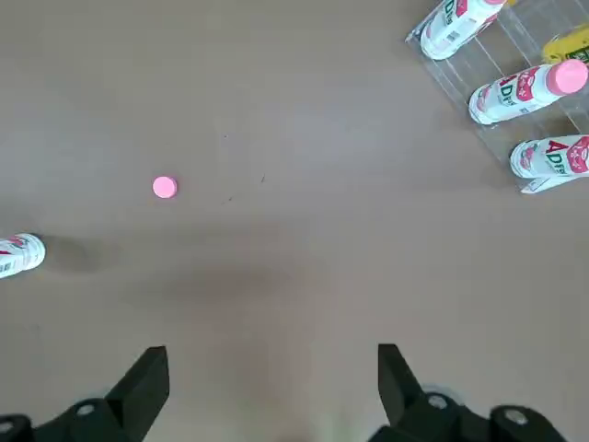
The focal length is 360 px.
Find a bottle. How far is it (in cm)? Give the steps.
Pixel: (18, 255)
Endpoints: (14, 235), (25, 270)
Span in pixels = √((25 - 14)² + (270 - 235)²) = 37 px
Real span ≈ 6.5 cm
Depth = focal length · real span / span in pixels = 360 · 6.5 / 37 = 63.2 cm
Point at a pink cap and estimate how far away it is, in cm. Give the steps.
Pixel: (164, 189)
Endpoints: (152, 187), (178, 187)
Span in pixels = 178 - 152 = 26 px
Real span ≈ 4.6 cm
Depth = focal length · real span / span in pixels = 360 · 4.6 / 26 = 63.7 cm
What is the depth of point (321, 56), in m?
0.61
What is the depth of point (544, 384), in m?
0.69
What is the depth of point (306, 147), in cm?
63.1
